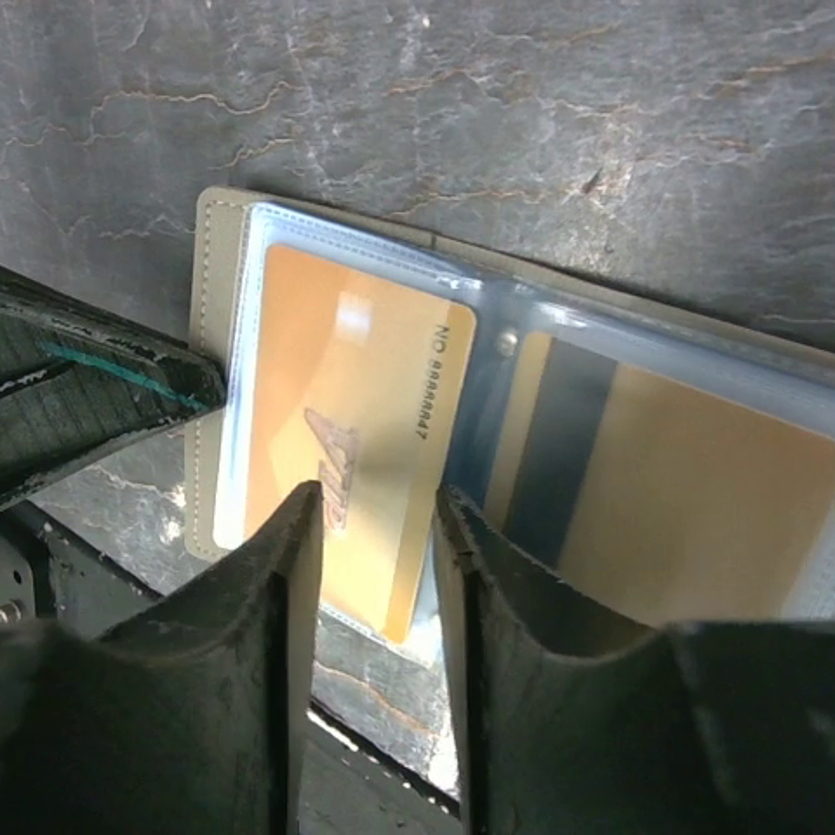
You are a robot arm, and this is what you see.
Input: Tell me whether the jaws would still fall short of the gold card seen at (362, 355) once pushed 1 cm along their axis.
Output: Yep
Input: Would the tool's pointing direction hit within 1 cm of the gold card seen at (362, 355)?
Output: Nope
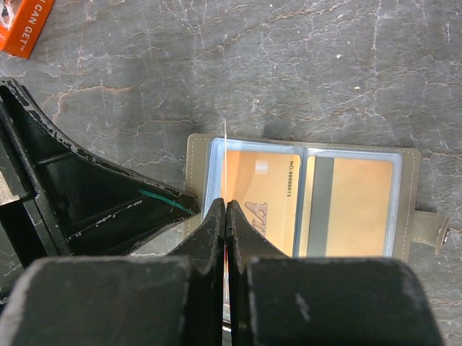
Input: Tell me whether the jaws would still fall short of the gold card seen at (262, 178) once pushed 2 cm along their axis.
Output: Yep
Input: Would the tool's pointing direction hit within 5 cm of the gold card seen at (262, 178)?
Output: Yep
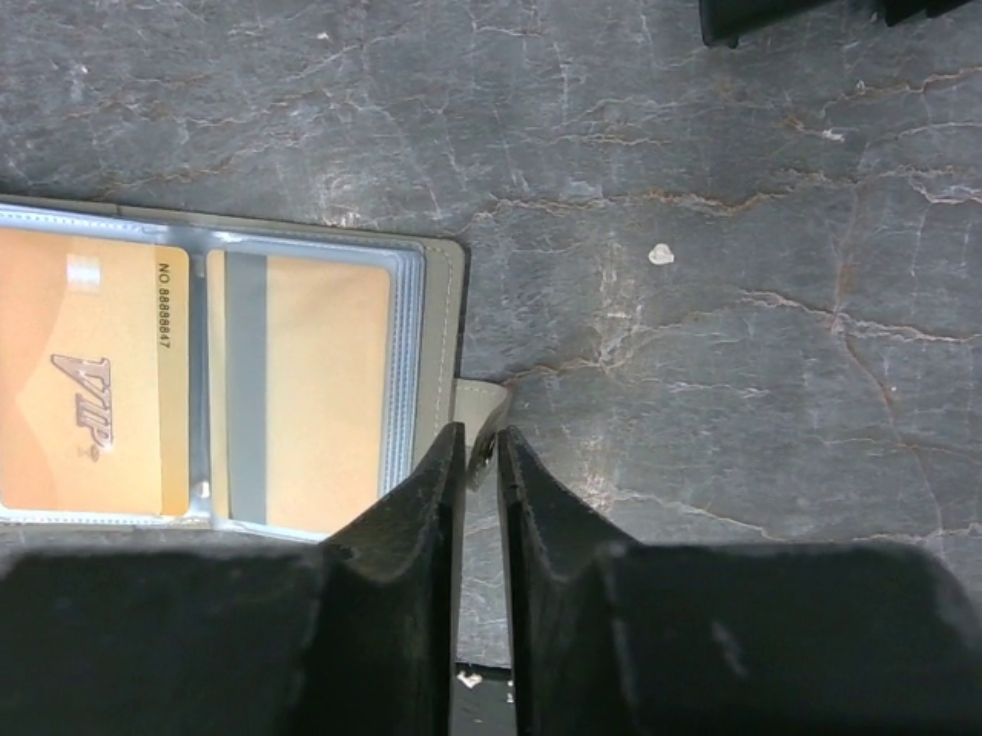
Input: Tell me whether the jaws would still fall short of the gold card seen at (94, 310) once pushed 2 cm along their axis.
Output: Yep
